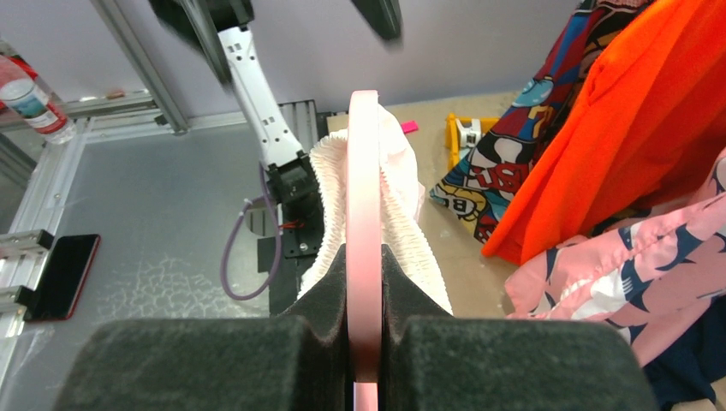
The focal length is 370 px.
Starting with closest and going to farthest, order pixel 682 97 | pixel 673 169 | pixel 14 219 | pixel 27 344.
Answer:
pixel 682 97, pixel 673 169, pixel 27 344, pixel 14 219

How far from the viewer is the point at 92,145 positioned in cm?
80.6

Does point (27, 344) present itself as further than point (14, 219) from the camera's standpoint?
No

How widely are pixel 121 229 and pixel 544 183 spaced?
71.7 centimetres

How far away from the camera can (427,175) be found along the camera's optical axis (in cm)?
73.6

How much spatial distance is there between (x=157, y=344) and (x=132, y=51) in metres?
0.793

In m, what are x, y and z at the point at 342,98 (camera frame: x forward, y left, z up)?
(0.866, 0.063, 0.263)

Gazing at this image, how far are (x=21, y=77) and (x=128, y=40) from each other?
281mm

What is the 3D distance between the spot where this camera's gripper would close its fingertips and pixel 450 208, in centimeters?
55.6

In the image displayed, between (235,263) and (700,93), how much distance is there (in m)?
0.671

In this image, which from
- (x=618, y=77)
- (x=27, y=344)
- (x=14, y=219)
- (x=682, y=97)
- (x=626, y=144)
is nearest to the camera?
(x=618, y=77)

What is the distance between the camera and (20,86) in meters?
0.715

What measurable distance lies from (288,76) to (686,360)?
82.0 centimetres

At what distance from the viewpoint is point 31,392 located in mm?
537

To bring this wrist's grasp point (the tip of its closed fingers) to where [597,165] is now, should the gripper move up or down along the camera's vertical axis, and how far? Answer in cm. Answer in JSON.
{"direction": "up", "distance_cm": 6.7}

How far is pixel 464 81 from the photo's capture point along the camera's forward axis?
2.884 ft

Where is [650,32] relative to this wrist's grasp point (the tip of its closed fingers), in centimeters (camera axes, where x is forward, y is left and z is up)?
(16.0, -23.8, 16.7)

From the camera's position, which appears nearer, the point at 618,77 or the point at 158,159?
the point at 618,77

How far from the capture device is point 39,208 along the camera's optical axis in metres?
0.715

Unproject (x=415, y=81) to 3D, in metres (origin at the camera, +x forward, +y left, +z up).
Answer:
(0.858, -0.106, 0.301)

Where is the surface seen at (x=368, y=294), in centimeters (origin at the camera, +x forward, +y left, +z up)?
(8.3, 0.0, -1.8)

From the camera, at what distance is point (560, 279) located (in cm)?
40.0

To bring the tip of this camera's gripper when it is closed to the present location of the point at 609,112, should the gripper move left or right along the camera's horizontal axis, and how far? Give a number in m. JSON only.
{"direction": "right", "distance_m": 0.239}

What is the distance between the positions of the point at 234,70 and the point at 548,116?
1.350 ft

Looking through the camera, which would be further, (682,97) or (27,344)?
(27,344)

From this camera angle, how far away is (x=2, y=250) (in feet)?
2.134

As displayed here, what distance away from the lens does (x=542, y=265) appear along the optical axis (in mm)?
525
